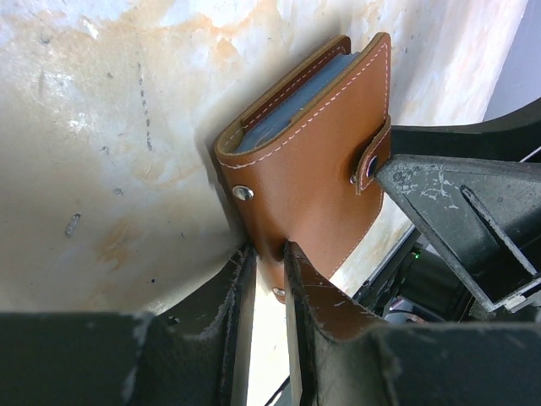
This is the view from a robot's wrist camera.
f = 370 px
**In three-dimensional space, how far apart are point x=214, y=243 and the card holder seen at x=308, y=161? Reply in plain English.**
Between point x=214, y=243 and the card holder seen at x=308, y=161, the distance is 4.5 centimetres.

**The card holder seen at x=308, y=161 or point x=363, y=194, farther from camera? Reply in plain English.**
Comparing the card holder seen at x=308, y=161 with point x=363, y=194, the object at greater depth is point x=363, y=194.

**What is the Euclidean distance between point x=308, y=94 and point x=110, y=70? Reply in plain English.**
Between point x=308, y=94 and point x=110, y=70, the distance is 6.7 centimetres.

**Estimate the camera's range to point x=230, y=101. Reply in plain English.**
Along the camera's viewing axis, point x=230, y=101 is 10.9 centimetres out.

